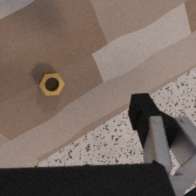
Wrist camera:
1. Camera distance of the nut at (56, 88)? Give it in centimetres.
18.4 centimetres
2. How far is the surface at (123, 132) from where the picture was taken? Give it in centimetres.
23.5 centimetres
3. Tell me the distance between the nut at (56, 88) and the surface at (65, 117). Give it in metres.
0.034 metres
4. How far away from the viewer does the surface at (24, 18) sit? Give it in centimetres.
16.2 centimetres
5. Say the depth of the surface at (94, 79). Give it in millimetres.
202 millimetres
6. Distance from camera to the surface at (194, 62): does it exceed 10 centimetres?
yes
